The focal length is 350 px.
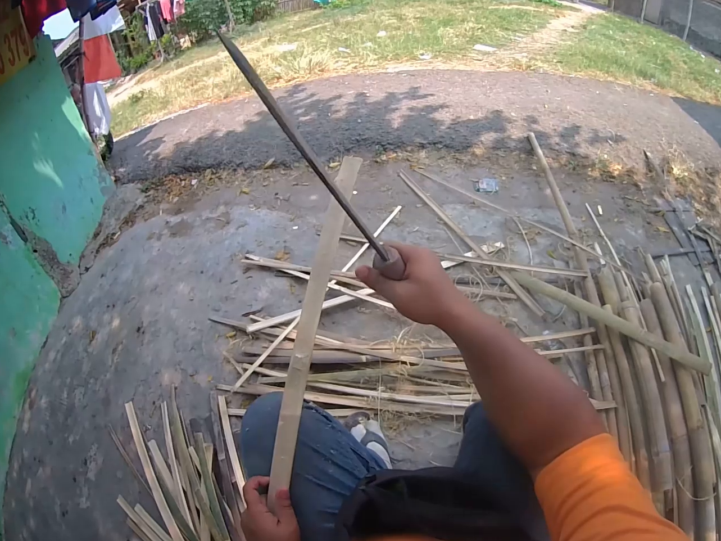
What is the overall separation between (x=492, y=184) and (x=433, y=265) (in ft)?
3.69

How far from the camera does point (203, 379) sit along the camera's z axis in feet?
3.11

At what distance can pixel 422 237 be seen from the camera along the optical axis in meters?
1.22

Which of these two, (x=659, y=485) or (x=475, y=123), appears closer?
(x=659, y=485)

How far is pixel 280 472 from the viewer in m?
0.40

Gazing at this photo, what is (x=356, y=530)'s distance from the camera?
31.1cm

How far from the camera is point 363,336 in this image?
103.2 cm

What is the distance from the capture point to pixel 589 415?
0.29 meters

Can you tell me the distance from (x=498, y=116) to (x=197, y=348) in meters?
1.69

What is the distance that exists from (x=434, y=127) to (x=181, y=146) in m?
1.47

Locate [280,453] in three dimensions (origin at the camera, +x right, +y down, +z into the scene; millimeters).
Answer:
(-114, 237, 405)

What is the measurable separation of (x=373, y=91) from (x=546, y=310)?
158.4cm

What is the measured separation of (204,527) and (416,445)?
623 millimetres

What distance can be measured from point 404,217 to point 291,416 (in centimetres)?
99.9

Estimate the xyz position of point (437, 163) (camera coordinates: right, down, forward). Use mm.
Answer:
(328, -474, 1450)

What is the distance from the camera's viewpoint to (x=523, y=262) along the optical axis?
1078 mm

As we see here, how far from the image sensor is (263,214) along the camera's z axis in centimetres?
141.5

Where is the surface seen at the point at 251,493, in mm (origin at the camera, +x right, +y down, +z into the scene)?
(-154, 282, 365)

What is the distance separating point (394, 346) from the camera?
92.4cm
